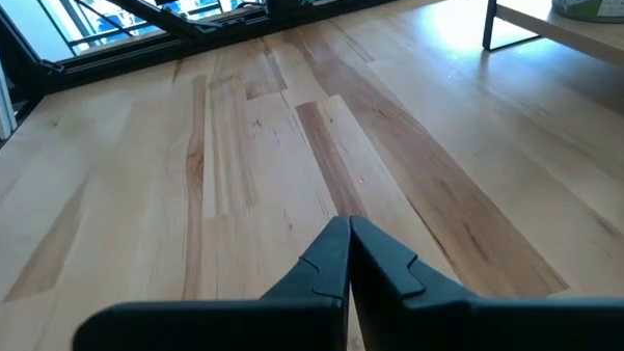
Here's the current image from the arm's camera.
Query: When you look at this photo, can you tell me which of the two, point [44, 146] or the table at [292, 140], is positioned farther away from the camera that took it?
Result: point [44, 146]
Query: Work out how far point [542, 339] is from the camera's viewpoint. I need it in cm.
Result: roughly 3.5 cm
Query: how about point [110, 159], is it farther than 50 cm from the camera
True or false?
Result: false
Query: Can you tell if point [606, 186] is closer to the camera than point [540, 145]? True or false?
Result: true
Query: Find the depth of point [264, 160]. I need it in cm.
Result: roughly 26.8 cm
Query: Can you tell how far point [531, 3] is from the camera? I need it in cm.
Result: roughly 28.5 cm
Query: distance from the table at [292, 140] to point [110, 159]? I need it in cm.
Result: roughly 17.0 cm
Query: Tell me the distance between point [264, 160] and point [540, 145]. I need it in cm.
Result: roughly 19.8 cm
